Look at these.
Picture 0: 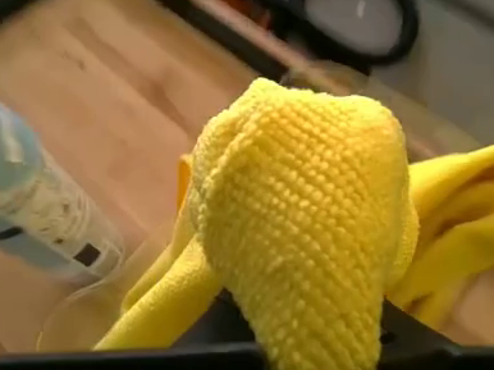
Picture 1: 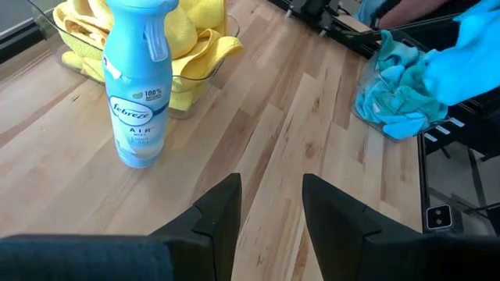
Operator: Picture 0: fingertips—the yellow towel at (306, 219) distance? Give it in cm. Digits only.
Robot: 4.6
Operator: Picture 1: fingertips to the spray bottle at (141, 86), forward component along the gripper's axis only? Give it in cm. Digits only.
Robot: 11.7
